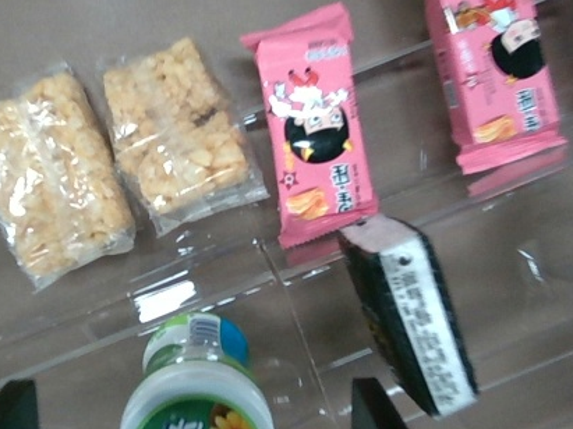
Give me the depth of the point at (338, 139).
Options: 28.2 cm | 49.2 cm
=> 28.2 cm
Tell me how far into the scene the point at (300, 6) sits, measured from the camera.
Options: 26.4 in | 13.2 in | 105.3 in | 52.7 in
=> 13.2 in
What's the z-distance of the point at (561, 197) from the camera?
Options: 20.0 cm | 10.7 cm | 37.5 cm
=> 37.5 cm
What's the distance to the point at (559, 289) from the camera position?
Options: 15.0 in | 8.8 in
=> 15.0 in
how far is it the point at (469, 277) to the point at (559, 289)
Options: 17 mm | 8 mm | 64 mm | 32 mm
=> 64 mm
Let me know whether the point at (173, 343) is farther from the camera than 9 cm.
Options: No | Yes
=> Yes
